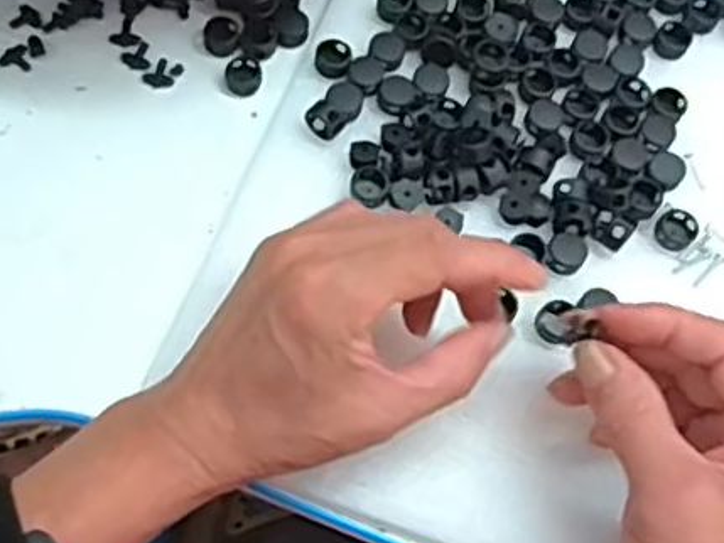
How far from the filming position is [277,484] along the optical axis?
386mm

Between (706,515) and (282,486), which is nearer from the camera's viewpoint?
(706,515)

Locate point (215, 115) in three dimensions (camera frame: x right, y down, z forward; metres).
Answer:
(-0.069, -0.073, 0.460)

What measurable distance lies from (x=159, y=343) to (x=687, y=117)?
26.2 cm

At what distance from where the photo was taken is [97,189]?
442 mm

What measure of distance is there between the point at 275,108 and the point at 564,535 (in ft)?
0.741

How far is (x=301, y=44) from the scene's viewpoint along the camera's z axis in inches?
18.69

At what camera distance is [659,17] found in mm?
482

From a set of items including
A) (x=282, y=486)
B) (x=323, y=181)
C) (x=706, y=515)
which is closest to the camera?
(x=706, y=515)

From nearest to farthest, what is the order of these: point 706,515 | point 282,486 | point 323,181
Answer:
1. point 706,515
2. point 282,486
3. point 323,181

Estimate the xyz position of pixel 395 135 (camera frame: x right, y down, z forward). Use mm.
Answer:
(15, -60, 441)

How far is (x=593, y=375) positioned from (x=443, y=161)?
124 millimetres

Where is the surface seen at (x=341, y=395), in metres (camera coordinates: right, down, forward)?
(-0.007, 0.042, 0.341)

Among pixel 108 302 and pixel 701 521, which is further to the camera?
pixel 108 302

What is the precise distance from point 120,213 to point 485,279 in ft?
0.589

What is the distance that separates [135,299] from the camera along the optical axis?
42.0 cm

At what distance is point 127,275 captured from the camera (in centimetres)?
42.4

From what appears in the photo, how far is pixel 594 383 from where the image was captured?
353 millimetres

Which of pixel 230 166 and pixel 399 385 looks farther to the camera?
pixel 230 166

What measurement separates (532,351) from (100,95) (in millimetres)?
230

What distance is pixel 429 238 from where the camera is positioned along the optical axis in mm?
333

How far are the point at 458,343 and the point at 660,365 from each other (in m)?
0.076

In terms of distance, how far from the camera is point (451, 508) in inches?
15.26
